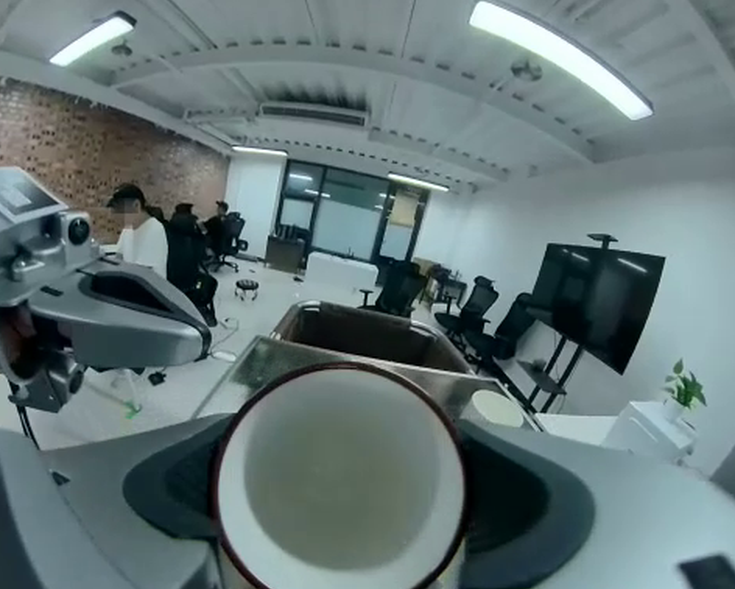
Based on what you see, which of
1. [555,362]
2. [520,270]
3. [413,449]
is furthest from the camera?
[520,270]

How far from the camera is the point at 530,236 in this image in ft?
9.064

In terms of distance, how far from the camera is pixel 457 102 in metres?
2.054

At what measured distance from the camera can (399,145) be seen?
133.50 inches

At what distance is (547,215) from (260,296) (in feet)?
13.527

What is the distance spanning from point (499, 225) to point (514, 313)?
66.18 inches

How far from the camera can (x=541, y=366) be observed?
5.719ft

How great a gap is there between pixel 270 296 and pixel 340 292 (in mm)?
1577

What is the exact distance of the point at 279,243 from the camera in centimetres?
505.0

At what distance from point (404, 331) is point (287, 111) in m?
3.258

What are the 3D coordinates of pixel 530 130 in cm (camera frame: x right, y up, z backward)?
(181.1, 181.1, -204.0)

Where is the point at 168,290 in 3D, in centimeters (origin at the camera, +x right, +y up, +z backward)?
(-14.0, 0.4, -13.5)

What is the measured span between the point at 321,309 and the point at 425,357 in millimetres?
341

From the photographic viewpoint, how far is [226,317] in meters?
2.510

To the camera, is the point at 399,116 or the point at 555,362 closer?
the point at 555,362

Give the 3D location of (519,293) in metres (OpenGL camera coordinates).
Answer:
(1.955, 0.023, -2.769)

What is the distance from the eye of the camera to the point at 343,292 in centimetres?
479.2

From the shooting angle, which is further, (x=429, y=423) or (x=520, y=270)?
(x=520, y=270)

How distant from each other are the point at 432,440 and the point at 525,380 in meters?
2.885

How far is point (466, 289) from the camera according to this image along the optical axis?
13.767 feet

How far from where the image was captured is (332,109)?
2477mm

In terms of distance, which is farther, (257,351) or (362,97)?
(362,97)

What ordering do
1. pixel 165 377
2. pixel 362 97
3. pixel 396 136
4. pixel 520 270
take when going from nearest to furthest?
pixel 165 377 < pixel 362 97 < pixel 520 270 < pixel 396 136
